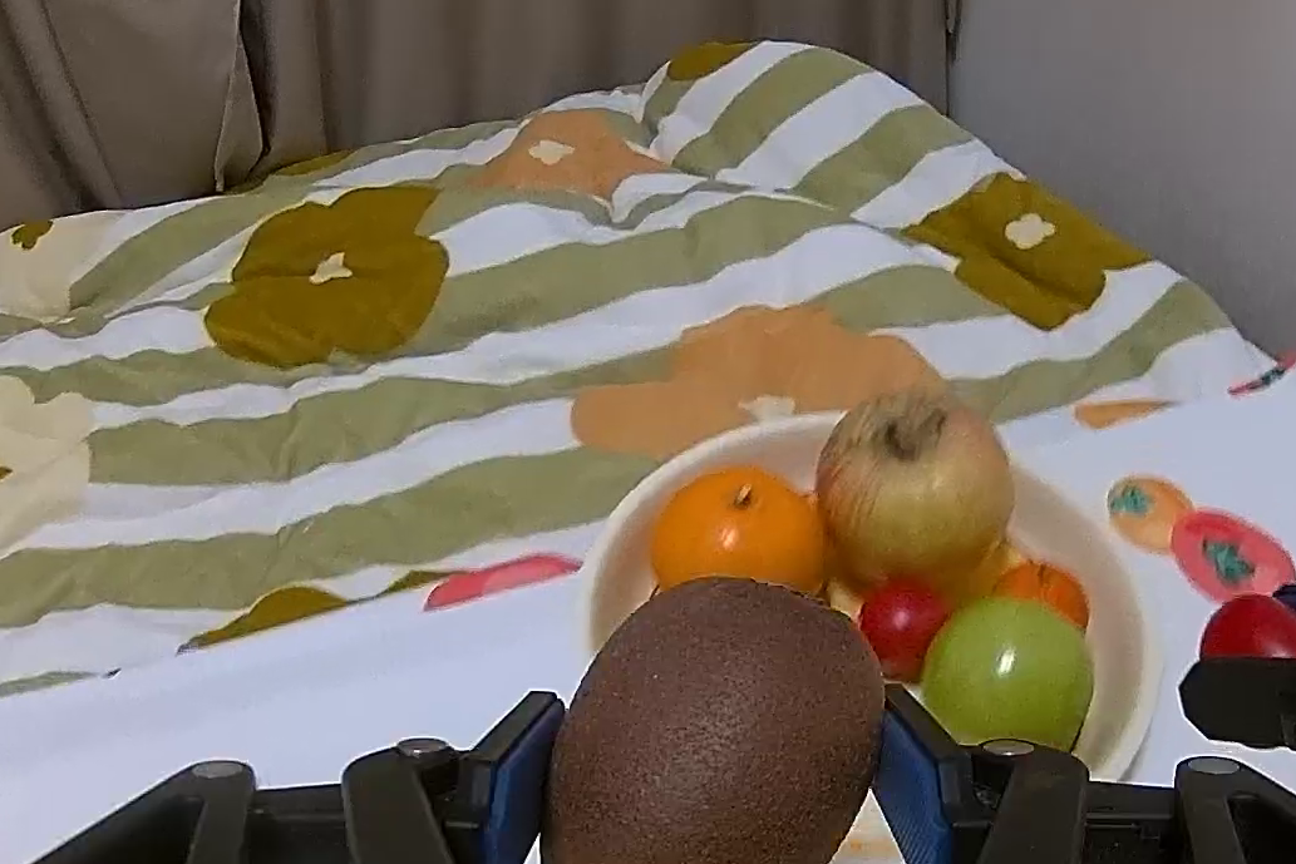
**Question:** Imagine a barrier running down the left edge of the frame. Which would be nearer to it sideways, the brown kiwi or the yellowish apple?
[A] the brown kiwi
[B] the yellowish apple
**Answer:** A

**Question:** Once the picture is rotated 180 degrees, which would have the larger top-origin y pixel value, the yellowish apple or the brown kiwi?
[A] the yellowish apple
[B] the brown kiwi
**Answer:** A

**Question:** Starting a slow upward pan at the bottom of the picture, which would a viewer see before the other: the yellowish apple or the brown kiwi?
[A] the yellowish apple
[B] the brown kiwi
**Answer:** B

**Question:** A crop window is centered on the yellowish apple. To re-center it on the brown kiwi, which way should it slide, right or left?
[A] left
[B] right
**Answer:** A

**Question:** Would a student be correct in claiming the camera is closer to the yellowish apple than to the brown kiwi?
[A] no
[B] yes
**Answer:** A

**Question:** If a pan meant to centre the small red fruit at (902, 618) went the right way but far too far, which edge of the view would the small red fruit at (902, 618) drift toward, right or left?
[A] right
[B] left
**Answer:** B

